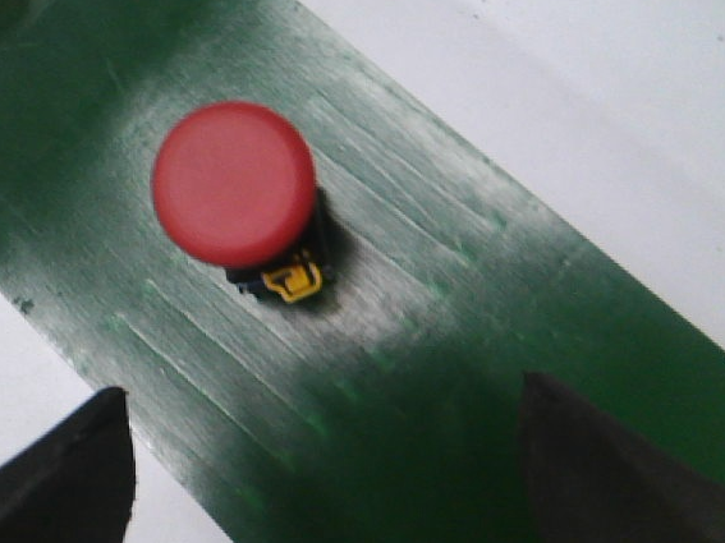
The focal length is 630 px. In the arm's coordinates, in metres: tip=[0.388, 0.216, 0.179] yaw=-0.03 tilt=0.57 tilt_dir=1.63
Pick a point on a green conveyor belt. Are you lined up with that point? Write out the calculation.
Green conveyor belt: pixel (339, 426)
Where the gripper would land: (350, 414)
Offset right in the image ~ -0.003 m
Offset up in the image ~ -0.004 m
Image right, in the arm's axes = (cos(yaw), sin(yaw)) = (cos(-0.03), sin(-0.03)) = (1.000, -0.030)
Image up, in the arm's axes = (-sin(yaw), cos(yaw)) = (0.030, 1.000)
Move = offset right * image right + offset up * image up = -0.003 * (1.000, -0.030) + (-0.004) * (0.030, 1.000) = (-0.003, -0.004) m
Goal = tip + move = (0.388, 0.216) + (-0.003, -0.004) = (0.385, 0.212) m
Length of the move = sqrt((-0.003)**2 + (-0.004)**2) = 0.005 m
Lined up (within 0.02 m)? 0.005 < 0.02, so yes
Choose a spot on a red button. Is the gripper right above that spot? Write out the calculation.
Red button: pixel (234, 173)
Where the gripper would land: (350, 414)
Offset right in the image ~ -0.022 m
Offset up in the image ~ 0.055 m
Image right, in the arm's axes = (cos(yaw), sin(yaw)) = (cos(-0.03), sin(-0.03)) = (1.000, -0.030)
Image up, in the arm's axes = (-sin(yaw), cos(yaw)) = (0.030, 1.000)
Move = offset right * image right + offset up * image up = -0.022 * (1.000, -0.030) + 0.055 * (0.030, 1.000) = (-0.020, 0.056) m
Goal = tip + move = (0.388, 0.216) + (-0.020, 0.056) = (0.368, 0.272) m
Length of the move = sqrt((-0.020)**2 + 0.056**2) = 0.059 m
Lined up (within 0.02 m)? 0.059 >= 0.02, so no
